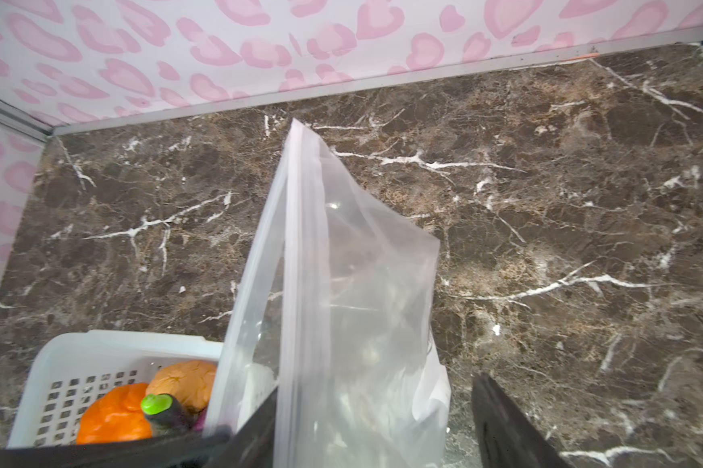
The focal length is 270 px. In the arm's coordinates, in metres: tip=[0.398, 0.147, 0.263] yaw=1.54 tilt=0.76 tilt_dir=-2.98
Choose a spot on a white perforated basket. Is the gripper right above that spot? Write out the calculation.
White perforated basket: pixel (82, 364)
Spot straight below the gripper: (419, 338)
Error right in the picture ≈ -0.401 m
Error up in the picture ≈ -0.023 m
Picture right, in the arm's axes = (cos(yaw), sin(yaw)) = (cos(1.54), sin(1.54)) = (0.031, 1.000)
Picture up, in the arm's axes = (-sin(yaw), cos(yaw)) = (-1.000, 0.031)
Move = error right × picture right + error up × picture up = -0.401 × (0.031, 1.000) + (-0.023) × (-1.000, 0.031) = (0.011, -0.402) m
Target = tip + move = (0.398, 0.147) + (0.011, -0.402) = (0.409, -0.255) m
Distance to move = √(0.011² + (-0.402)²) = 0.402 m
Lined up (within 0.02 m)? 0.402 ≥ 0.02, so no
